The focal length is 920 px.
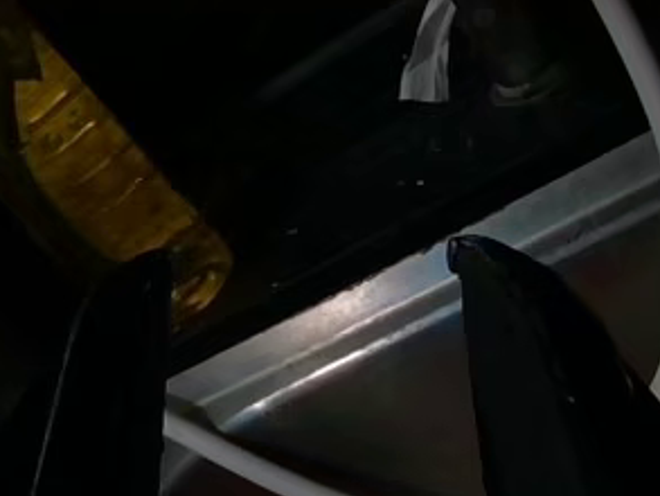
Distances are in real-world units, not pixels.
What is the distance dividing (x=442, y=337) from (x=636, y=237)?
87 millimetres

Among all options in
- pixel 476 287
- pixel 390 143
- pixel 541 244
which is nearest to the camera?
pixel 476 287

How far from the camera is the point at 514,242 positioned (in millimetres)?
379

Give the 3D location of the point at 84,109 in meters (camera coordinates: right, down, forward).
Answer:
(-0.113, -0.064, 0.405)

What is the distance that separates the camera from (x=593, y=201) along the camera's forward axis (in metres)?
0.370

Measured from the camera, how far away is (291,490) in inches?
15.62

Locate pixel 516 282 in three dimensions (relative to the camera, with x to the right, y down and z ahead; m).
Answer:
(0.019, 0.003, 0.096)

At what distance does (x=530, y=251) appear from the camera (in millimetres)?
377

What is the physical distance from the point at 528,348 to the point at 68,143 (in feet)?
1.195

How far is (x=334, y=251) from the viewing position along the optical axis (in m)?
0.416

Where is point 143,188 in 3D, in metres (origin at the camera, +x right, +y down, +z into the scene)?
(-0.090, -0.029, 0.426)

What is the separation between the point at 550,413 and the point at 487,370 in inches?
0.69

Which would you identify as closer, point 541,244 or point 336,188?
point 541,244

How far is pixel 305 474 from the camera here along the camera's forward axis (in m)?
0.423

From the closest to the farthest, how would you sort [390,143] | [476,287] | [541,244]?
[476,287] < [541,244] < [390,143]

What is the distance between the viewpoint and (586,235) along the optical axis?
0.372 meters

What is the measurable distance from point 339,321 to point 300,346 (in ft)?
0.071

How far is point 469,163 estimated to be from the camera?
400 mm

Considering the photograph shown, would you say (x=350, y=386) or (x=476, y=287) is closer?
(x=476, y=287)

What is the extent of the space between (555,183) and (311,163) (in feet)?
0.459

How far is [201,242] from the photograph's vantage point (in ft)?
1.452

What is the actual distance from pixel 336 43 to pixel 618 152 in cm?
14.7
